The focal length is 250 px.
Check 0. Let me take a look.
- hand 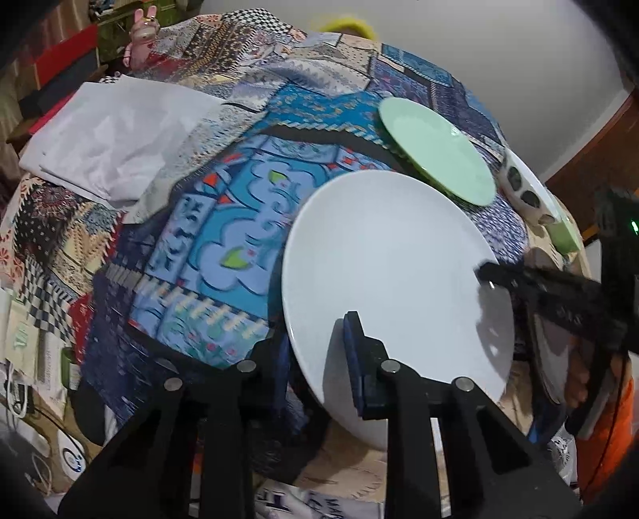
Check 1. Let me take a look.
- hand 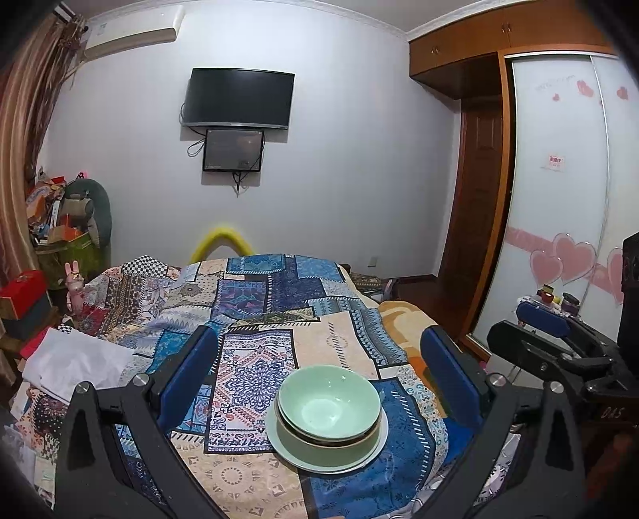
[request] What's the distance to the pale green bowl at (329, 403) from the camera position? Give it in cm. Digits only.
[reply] 34.4
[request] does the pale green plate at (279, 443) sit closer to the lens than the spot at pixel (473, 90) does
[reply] Yes.
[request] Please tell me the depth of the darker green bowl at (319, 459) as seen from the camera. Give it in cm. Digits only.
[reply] 24.6
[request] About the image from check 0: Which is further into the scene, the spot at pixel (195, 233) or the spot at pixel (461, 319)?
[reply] spot at pixel (461, 319)
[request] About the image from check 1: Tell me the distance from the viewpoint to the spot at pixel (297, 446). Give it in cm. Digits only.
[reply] 25.6
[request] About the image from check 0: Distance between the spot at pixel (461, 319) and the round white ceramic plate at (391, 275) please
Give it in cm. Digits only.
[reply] 6.9
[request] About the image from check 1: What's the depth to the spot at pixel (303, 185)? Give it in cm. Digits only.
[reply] 173.8
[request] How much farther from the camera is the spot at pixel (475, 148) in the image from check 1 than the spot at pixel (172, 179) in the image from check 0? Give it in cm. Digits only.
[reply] 164.0
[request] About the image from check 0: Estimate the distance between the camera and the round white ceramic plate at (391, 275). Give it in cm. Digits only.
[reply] 15.2
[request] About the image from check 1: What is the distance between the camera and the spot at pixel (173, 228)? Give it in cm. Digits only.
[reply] 150.7
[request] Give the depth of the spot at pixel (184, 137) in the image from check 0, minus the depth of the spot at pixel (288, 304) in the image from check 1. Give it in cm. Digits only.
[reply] -51.6
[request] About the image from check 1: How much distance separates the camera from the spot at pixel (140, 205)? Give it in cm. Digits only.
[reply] 135.7
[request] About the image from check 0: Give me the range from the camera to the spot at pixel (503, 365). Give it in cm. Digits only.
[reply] 14.0
